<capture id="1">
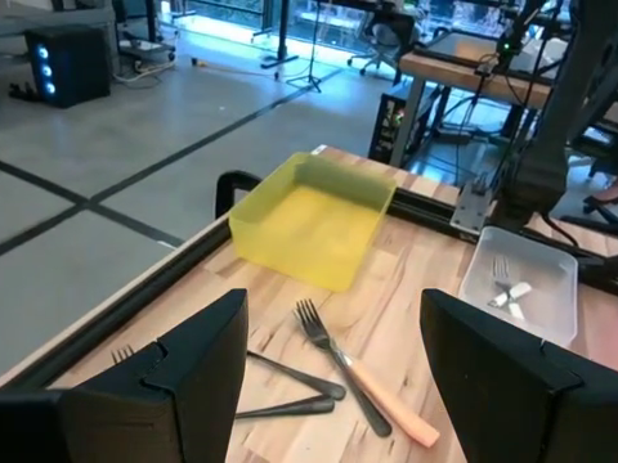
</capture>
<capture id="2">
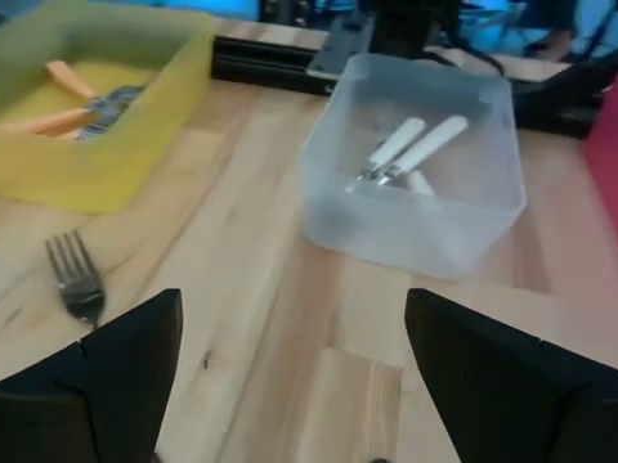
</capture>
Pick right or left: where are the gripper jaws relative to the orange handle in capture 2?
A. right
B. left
A

